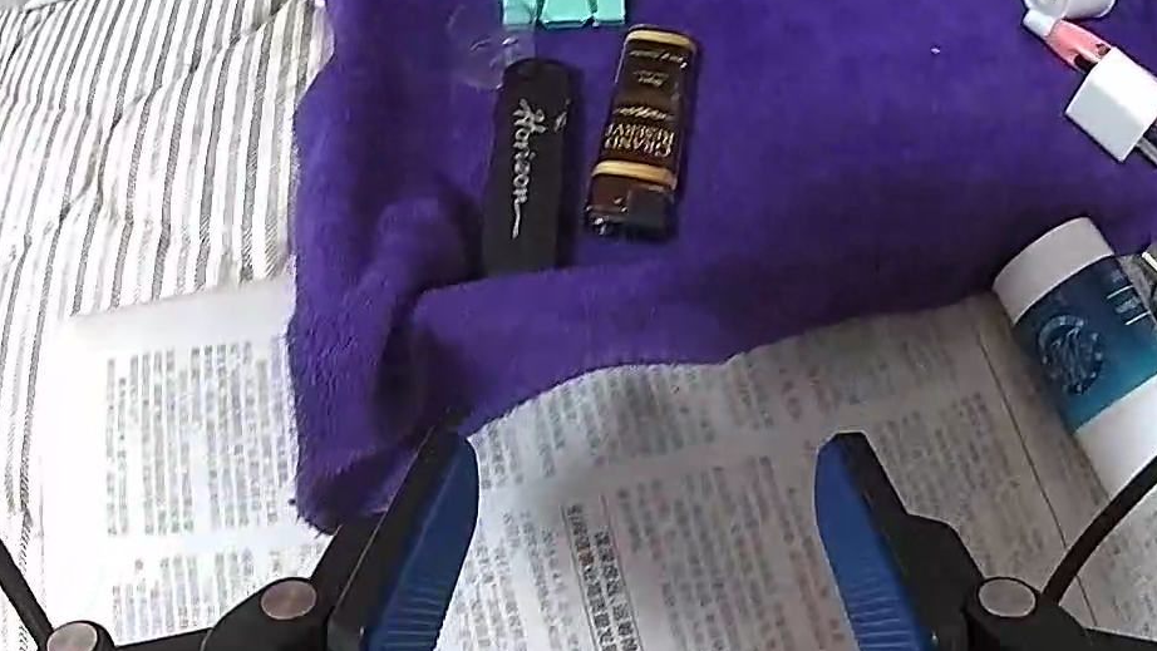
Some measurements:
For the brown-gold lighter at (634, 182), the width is 23 mm.
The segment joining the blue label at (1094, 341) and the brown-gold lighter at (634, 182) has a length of 128 mm.
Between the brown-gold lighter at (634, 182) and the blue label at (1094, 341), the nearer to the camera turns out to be the blue label.
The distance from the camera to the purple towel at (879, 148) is 229 mm.
